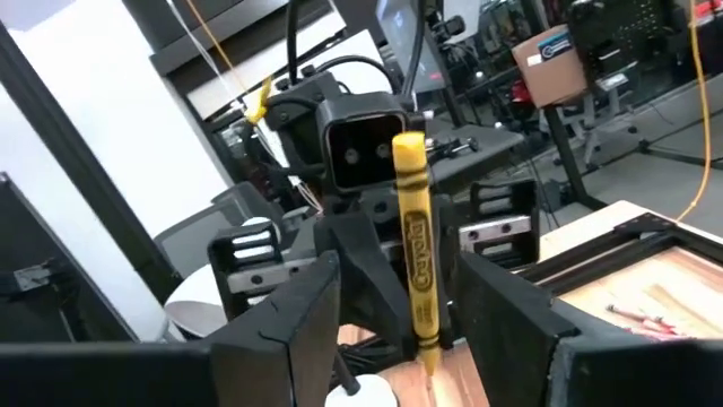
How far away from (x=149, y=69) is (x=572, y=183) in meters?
3.50

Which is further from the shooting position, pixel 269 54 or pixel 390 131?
pixel 269 54

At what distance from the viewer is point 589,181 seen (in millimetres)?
2682

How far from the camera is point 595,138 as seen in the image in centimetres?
293.3

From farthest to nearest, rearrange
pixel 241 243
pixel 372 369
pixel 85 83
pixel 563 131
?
pixel 85 83 > pixel 563 131 > pixel 372 369 > pixel 241 243

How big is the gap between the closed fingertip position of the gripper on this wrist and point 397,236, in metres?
0.10

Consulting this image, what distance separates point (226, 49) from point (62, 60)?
1209 mm

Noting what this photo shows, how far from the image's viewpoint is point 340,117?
0.20 meters

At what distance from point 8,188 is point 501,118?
3.56 m

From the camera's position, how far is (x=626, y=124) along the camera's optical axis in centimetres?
312.6

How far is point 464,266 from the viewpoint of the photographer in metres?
0.10

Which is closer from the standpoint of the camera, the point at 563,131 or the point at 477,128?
the point at 477,128

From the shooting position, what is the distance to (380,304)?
150 mm

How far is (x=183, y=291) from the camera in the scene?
378 millimetres

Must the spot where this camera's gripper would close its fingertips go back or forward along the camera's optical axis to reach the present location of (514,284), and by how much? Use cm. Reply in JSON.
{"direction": "back", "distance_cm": 2.8}

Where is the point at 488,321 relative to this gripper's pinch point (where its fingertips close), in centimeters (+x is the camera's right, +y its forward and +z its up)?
(1.7, -2.7, -0.8)

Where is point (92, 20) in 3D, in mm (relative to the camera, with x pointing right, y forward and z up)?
(-2241, 2929, 1473)

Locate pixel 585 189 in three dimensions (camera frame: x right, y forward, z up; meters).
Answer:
(1.550, 2.593, 0.097)

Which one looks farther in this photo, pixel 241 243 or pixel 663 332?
pixel 663 332

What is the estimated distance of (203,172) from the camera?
3.32 m

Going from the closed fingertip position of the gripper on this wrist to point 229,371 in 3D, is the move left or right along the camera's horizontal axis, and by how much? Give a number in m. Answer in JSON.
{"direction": "left", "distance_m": 0.025}

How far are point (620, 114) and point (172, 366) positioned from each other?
3.77 m

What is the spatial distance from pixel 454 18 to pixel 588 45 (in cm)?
106.5

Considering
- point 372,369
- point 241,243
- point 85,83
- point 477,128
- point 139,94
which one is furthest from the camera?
point 139,94

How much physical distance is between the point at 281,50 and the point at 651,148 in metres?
2.99

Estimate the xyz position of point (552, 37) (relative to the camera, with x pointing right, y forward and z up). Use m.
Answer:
(0.973, 1.914, 0.871)

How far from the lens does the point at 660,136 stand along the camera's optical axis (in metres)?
2.70
